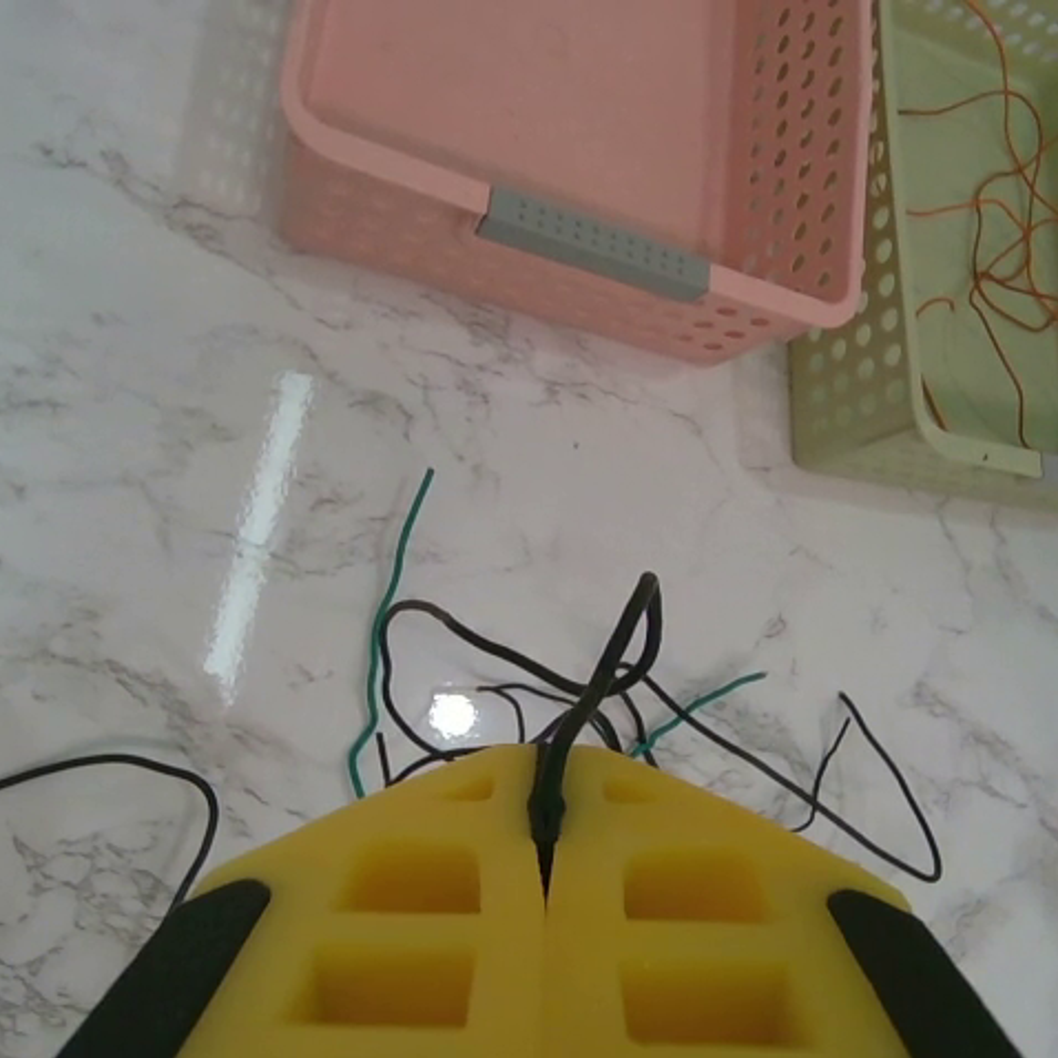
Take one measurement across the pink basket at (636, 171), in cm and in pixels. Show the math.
Physical size ≈ 21.2 cm
Edge pixels: (286, 181), (864, 181)
Size in pixels = 864 - 286 = 578 px
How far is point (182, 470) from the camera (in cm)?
29.3
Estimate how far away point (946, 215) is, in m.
0.460
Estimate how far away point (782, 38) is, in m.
0.389
